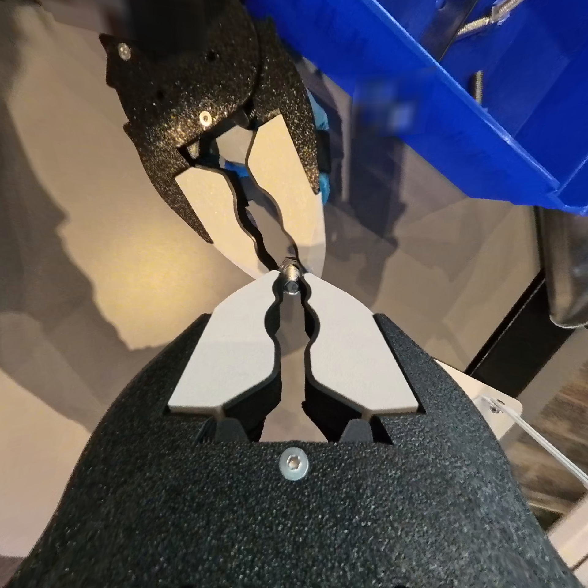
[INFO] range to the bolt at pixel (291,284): 0.135m
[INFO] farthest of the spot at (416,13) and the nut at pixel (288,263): the spot at (416,13)
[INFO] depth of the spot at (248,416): 0.068m
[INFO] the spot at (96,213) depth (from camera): 0.220m
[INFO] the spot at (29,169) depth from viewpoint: 0.203m
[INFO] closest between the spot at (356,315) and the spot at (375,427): the spot at (375,427)
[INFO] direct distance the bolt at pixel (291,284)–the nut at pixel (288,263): 0.026m
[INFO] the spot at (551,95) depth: 0.228m
